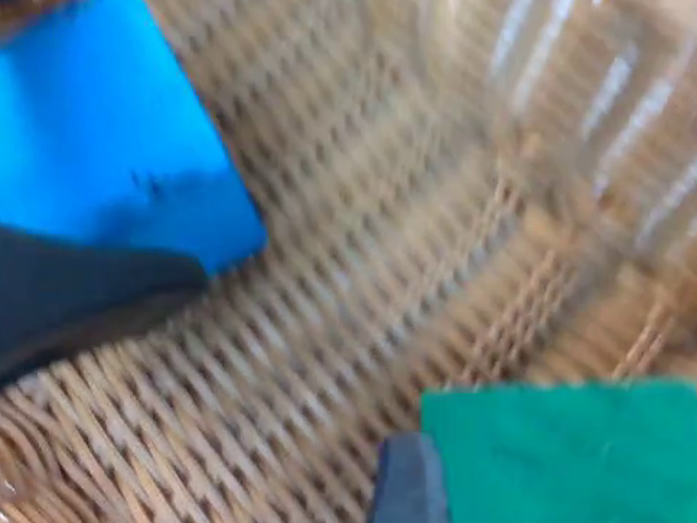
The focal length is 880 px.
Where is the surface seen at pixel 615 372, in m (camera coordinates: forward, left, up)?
(0.208, -0.062, -0.026)

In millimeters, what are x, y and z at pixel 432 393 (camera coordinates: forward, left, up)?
(161, -15, -24)

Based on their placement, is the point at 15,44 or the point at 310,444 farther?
the point at 310,444

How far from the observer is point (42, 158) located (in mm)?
177

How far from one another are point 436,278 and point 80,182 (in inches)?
3.51

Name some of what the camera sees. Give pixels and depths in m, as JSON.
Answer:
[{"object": "green cube", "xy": [569, 480], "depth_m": 0.154}, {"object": "blue cube", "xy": [90, 124], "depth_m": 0.178}]

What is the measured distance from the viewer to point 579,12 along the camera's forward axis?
186 millimetres

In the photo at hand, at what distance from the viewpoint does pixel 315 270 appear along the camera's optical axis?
0.724 ft

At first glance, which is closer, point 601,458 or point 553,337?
point 601,458

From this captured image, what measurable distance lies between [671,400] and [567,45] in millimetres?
80

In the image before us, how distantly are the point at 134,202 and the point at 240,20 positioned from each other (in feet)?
0.28

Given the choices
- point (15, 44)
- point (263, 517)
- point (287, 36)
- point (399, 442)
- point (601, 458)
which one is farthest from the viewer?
point (287, 36)

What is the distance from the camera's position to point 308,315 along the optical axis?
0.716ft

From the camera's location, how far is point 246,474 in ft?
0.69

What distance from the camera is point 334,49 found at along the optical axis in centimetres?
23.5

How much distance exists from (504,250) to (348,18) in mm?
76

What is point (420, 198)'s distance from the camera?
223 millimetres

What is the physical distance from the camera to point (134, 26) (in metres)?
0.18
